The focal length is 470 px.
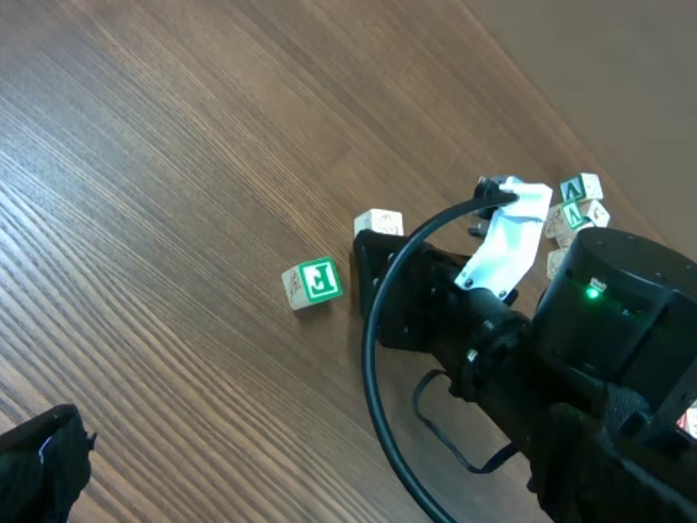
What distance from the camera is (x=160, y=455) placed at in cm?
28.5

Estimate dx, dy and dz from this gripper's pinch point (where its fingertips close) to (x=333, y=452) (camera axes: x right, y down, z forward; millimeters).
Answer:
(-4, 105, 247)

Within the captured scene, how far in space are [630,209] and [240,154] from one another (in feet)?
1.66

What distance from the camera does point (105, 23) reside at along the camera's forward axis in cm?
33.3

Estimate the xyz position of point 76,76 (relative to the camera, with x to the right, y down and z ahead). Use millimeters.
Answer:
(-190, -129, 314)

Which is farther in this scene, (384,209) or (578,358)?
(384,209)

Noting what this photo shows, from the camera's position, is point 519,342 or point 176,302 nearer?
point 519,342

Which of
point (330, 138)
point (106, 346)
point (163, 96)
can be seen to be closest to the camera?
point (106, 346)

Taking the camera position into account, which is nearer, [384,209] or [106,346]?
[106,346]

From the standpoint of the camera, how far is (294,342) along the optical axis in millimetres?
347

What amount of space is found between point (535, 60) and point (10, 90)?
532 millimetres

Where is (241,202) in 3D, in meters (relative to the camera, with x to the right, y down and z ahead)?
(-0.081, -0.045, 0.353)

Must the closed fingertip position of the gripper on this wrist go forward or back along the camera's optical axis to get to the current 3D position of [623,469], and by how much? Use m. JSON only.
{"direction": "back", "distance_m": 0.022}

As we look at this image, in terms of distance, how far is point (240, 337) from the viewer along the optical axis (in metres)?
0.33

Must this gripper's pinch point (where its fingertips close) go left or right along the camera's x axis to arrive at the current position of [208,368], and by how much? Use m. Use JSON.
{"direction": "left", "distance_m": 0.087}

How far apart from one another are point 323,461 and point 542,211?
227 mm

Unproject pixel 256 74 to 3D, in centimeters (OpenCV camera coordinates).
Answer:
(-7.7, -15.5, 38.7)

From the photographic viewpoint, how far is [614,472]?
7.6cm

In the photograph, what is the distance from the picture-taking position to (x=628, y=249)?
22.6cm

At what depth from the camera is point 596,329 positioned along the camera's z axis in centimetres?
21.6

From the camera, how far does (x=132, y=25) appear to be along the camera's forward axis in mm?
344

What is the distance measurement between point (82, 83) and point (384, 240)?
9.51 inches

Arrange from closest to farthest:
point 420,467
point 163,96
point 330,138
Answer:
point 163,96
point 420,467
point 330,138

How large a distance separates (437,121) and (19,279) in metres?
0.39

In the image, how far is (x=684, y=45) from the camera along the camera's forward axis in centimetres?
48.4

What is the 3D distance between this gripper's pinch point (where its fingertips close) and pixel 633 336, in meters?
0.17

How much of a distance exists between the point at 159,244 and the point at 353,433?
197 millimetres
